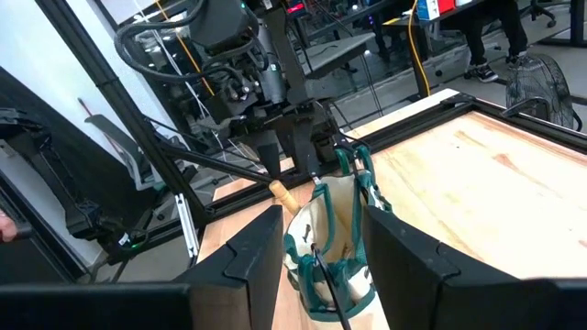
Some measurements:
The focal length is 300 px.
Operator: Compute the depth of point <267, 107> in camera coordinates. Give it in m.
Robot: 0.38
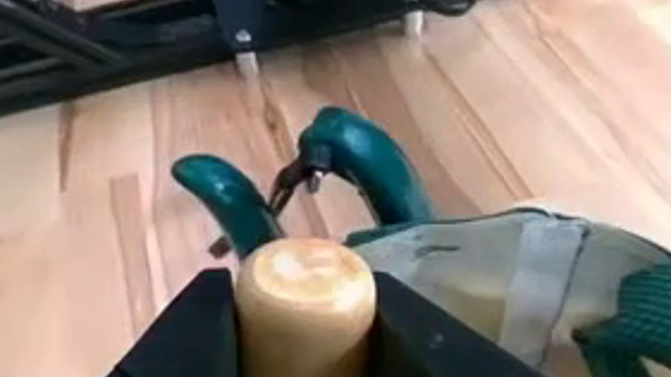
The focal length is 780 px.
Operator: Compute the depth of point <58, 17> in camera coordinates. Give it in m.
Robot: 0.44
